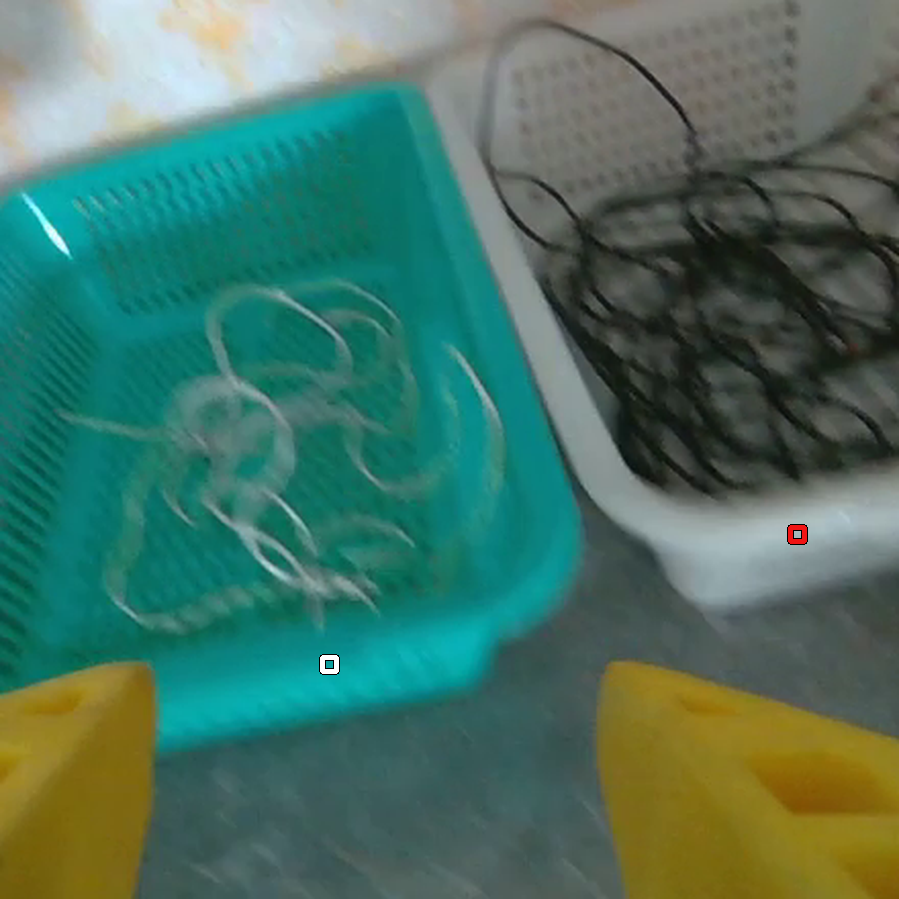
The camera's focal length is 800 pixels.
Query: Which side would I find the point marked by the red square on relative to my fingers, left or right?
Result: Right
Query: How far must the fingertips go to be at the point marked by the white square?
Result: Approx. 11.8 centimetres
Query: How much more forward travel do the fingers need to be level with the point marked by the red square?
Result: Approx. 10.0 centimetres
